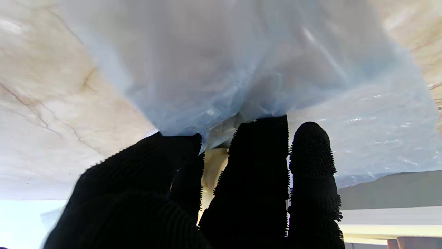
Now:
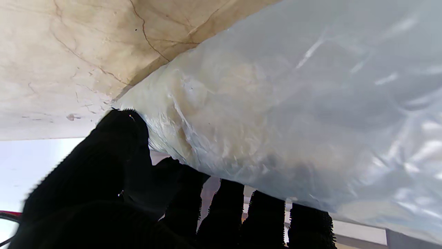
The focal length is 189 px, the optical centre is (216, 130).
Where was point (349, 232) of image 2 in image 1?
out of view
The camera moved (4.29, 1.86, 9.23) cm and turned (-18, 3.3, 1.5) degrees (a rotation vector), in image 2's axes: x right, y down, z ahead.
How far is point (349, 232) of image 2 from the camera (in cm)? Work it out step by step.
Same point in image 1: out of view, so can't triangulate
Estimated depth ≈ 37.6 cm
